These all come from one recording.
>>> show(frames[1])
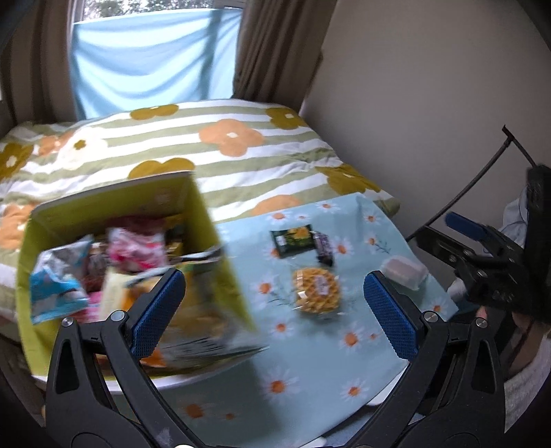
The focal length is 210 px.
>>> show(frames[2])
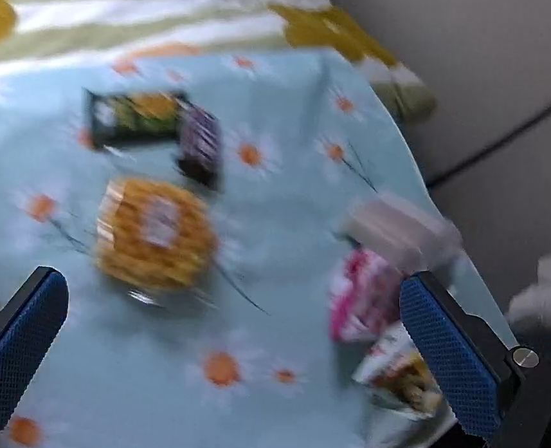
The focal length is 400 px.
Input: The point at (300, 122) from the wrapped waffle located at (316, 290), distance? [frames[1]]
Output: 109.2 cm.
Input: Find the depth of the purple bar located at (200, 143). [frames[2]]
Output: 33.2 cm.
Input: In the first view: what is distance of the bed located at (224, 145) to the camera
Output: 88.1 cm.
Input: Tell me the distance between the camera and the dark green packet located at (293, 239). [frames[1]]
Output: 42.3 cm.
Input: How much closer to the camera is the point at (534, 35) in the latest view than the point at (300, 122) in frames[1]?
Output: 57.7 cm.
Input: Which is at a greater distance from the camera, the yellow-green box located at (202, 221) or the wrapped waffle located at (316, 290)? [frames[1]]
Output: The wrapped waffle.
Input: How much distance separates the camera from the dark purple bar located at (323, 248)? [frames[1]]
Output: 41.4 cm.
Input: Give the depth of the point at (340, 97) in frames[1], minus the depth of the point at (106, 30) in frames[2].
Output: 52.7 cm.
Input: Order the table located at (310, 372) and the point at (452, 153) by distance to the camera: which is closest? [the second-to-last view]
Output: The table located at (310, 372).
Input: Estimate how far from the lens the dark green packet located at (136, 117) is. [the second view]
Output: 32.7 cm.
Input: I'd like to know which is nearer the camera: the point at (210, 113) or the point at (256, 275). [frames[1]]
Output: The point at (256, 275).
